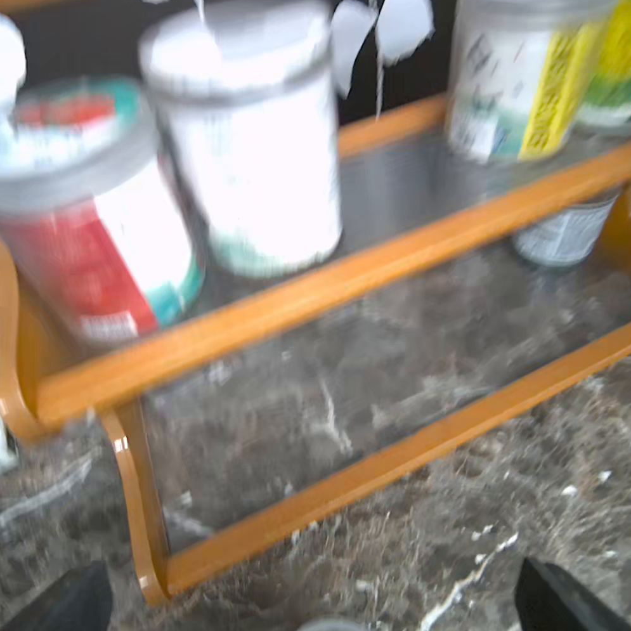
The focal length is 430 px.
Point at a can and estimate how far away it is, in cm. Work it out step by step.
Pixel: (64, 173)
Endpoints: (11, 251), (169, 172)
Size in pixels = sqrt((169 - 11)^2 + (251 - 172)^2) = 177 px
Physical size: about 7.1 cm
Depth = focal length * physical size / size in pixels = 430 * 7.1 / 177 = 17.2 cm
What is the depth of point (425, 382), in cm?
36.2
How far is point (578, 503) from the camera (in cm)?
29.0
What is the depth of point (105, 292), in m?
0.19
